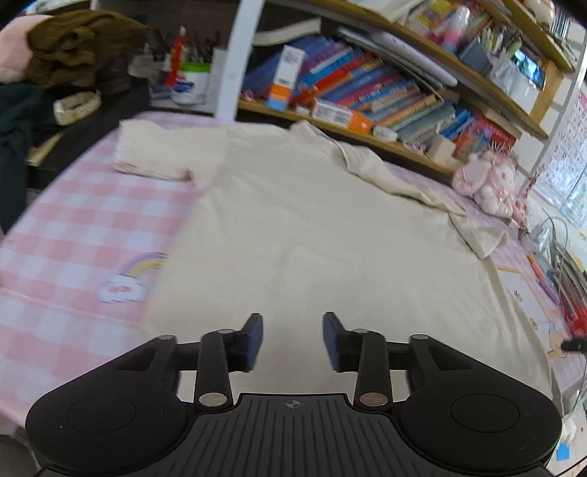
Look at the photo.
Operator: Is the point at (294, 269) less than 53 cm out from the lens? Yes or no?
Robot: Yes
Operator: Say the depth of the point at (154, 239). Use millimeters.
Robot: 235 mm
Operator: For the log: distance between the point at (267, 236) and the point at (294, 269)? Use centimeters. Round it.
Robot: 5 cm
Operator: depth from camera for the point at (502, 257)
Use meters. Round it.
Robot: 0.45 m
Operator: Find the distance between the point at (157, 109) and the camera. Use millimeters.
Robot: 512 mm
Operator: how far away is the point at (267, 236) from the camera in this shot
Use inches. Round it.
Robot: 11 in
